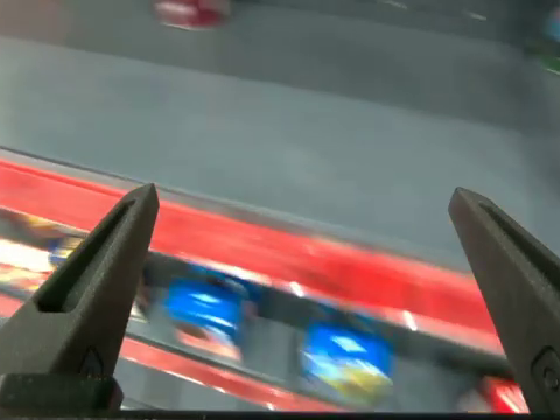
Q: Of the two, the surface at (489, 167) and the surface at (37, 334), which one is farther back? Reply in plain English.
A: That would be the surface at (489, 167).
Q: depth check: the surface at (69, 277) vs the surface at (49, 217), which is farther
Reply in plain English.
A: My answer is the surface at (49, 217).
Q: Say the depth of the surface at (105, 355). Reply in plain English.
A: The depth is 83 millimetres.
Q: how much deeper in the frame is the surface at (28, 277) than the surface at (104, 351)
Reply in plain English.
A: 508 millimetres more distance.
